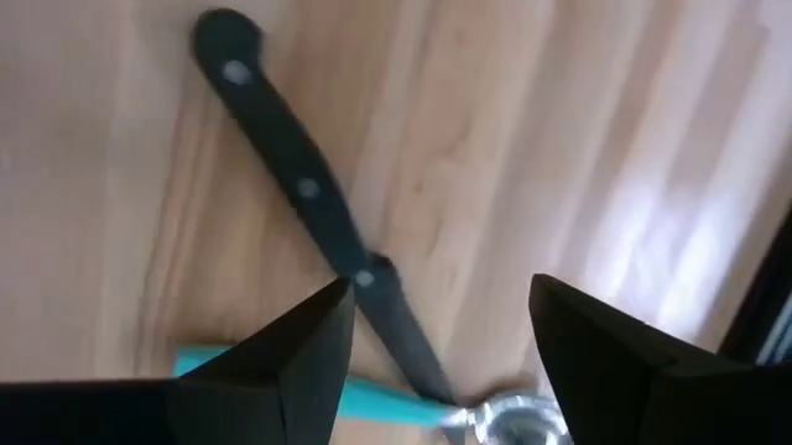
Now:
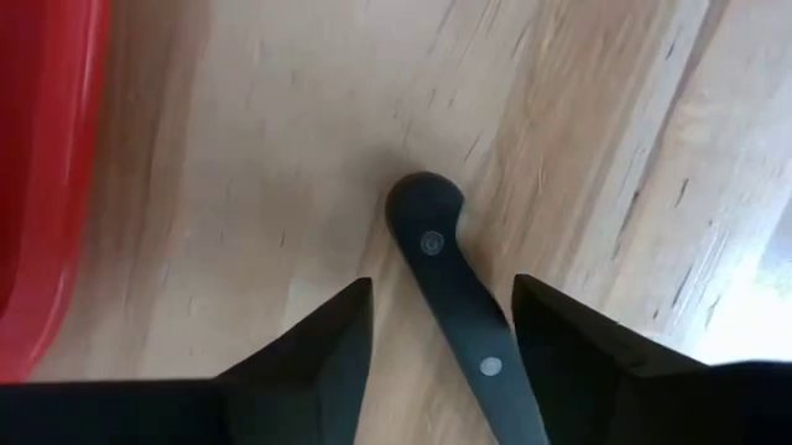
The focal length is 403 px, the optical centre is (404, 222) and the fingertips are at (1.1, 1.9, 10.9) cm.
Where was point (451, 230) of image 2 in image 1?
[253, 62]
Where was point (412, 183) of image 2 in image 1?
[210, 17]
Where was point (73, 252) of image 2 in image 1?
out of view
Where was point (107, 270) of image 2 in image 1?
out of view
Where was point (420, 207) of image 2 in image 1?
[219, 39]
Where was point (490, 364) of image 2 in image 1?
[307, 184]
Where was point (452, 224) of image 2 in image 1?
[254, 56]
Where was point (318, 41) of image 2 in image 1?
out of view
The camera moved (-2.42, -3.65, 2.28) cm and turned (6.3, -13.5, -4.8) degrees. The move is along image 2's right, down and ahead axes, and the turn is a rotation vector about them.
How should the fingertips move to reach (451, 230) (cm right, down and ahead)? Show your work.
Same point in image 1: (253, 62)
Lens distortion: small
Without the rotation = (253, 62) rotated by (-6.3, 13.5, 4.8) degrees = (368, 111)
Disparity in y = 111 - 230 = -119 px
Pixels from centre = 111 - 222 = -111 px
Depth = (focal length * move down - pixels from centre * move ahead) / disparity = (403 * (-3.65) - (-111) * 2.28) / (-119) = (-1470.95 - (-253.08)) / (-119) = -1217.87 / (-119) = 10.2 cm
Right of the camera = (x - centre x) * depth / focal length = (451 - 404) * 10.2 / 403 = 1.2 cm
Down from the camera = (y - centre y) * depth / focal length = (230 - 222) * 10.2 / 403 = 0.2 cm
From the fingertips = (right, down, depth) - fingertips = (1.2, 0.2, 10.2) - (1.1, 1.9, 10.9) = (0.1, -1.7, -0.7) cm
If I closed now, would that point be between the fingertips? maybe
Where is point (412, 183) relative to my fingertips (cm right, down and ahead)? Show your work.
Same point in image 1: (210, 17)
Lens distortion: small
Without the rotation = (210, 17) rotated by (-6.3, 13.5, 4.8) degrees = (336, 73)
Disparity in y = 73 - 183 = -110 px
Pixels from centre = 73 - 222 = -149 px
Depth = (focal length * move down - pixels from centre * move ahead) / disparity = (403 * (-3.65) - (-149) * 2.28) / (-110) = (-1470.95 - (-339.72)) / (-110) = -1131.23 / (-110) = 10.3 cm
Right of the camera = (x - centre x) * depth / focal length = (412 - 404) * 10.3 / 403 = 0.2 cm
Down from the camera = (y - centre y) * depth / focal length = (183 - 222) * 10.3 / 403 = -1.0 cm
From the fingertips = (right, down, depth) - fingertips = (0.2, -1.0, 10.3) - (1.1, 1.9, 10.9) = (-0.9, -2.9, -0.6) cm
If I closed now, would that point be between the fingertips? no
